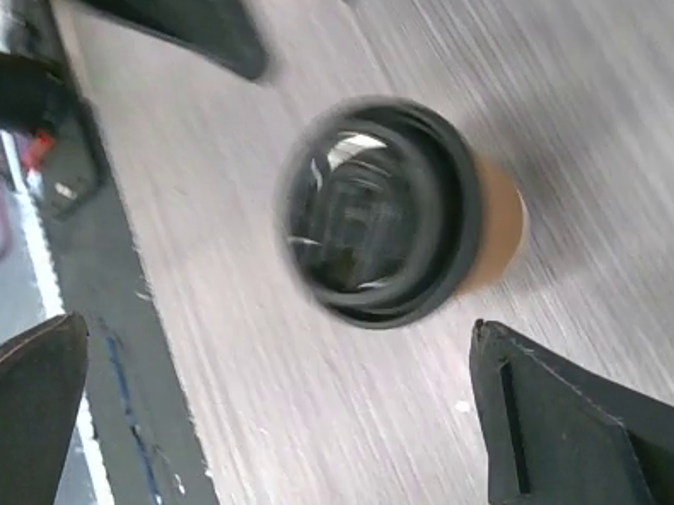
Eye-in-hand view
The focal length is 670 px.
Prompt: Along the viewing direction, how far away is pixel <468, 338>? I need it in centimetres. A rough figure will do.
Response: 34 centimetres

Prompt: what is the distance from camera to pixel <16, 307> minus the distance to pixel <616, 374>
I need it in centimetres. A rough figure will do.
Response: 27 centimetres

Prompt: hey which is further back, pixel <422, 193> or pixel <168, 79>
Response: pixel <168, 79>

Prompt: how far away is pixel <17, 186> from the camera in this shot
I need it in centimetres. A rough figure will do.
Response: 57 centimetres

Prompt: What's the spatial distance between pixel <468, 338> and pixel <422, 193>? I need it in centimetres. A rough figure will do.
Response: 13 centimetres

